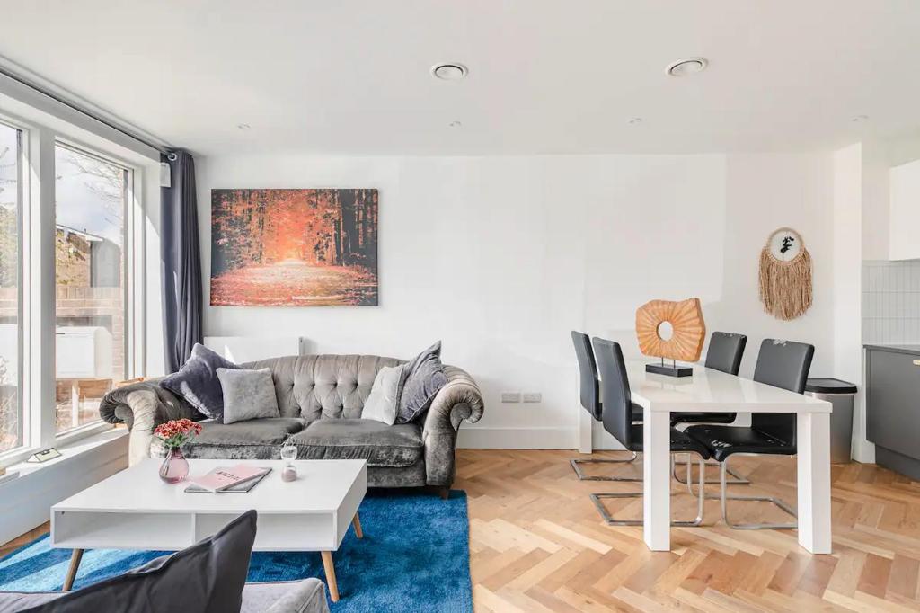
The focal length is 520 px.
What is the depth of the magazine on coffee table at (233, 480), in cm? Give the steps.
Edge pixels: (184, 489), (271, 468)
Actual span ≈ 40.2 cm
Apparent span = sqrt((271 - 184)^2 + (489 - 468)^2) = 89 px
Distance from the camera = focal length * actual span / apparent span = 520 * 40.2 / 89 = 234.9 cm
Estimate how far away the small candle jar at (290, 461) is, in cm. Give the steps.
Edge pixels: (289, 444), (289, 482)
Actual span ≈ 17.6 cm
Apparent span = 482 - 444 = 38 px
Distance from the camera = focal length * actual span / apparent span = 520 * 17.6 / 38 = 240.8 cm
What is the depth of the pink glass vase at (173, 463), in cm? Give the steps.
Edge pixels: (174, 447), (174, 483)
Actual span ≈ 16.5 cm
Apparent span = 483 - 447 = 36 px
Distance from the camera = focal length * actual span / apparent span = 520 * 16.5 / 36 = 238.3 cm
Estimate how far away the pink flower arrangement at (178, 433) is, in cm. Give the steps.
Edge pixels: (154, 435), (202, 426)
Actual span ≈ 21.8 cm
Apparent span = sqrt((202 - 154)^2 + (435 - 426)^2) = 49 px
Distance from the camera = focal length * actual span / apparent span = 520 * 21.8 / 49 = 231.3 cm
